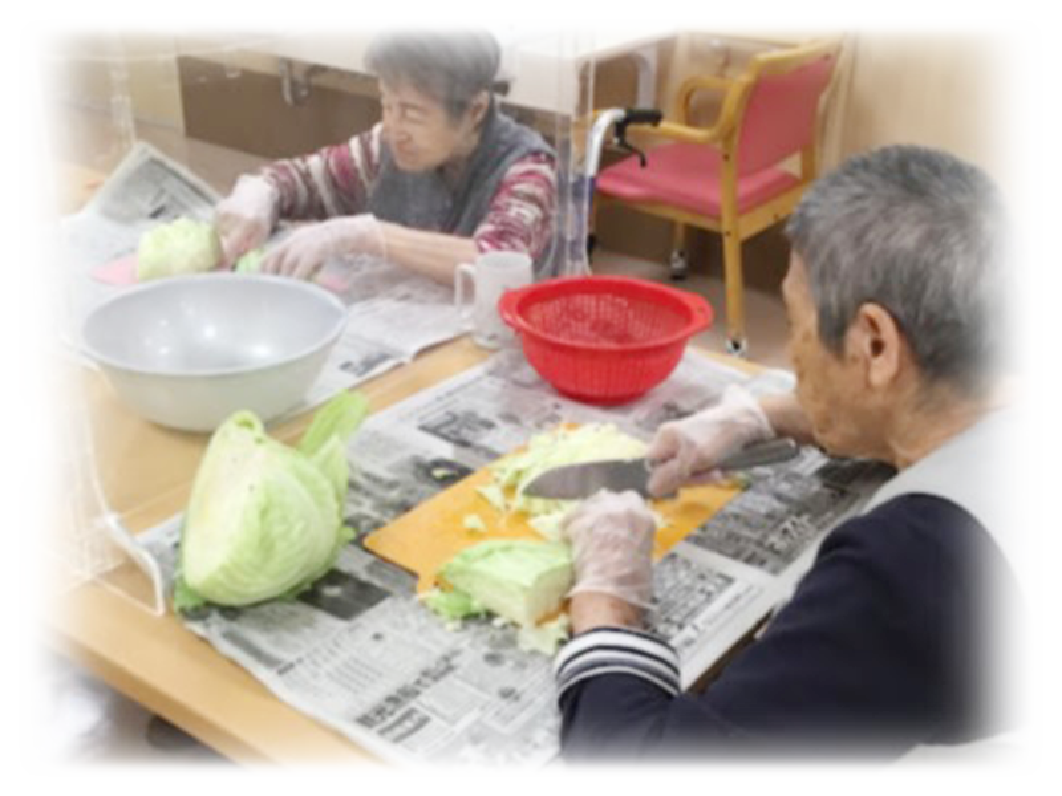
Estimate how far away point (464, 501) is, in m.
1.19
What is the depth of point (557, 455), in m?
1.29
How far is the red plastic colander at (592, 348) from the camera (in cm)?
155.3
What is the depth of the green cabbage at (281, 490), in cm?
104.4
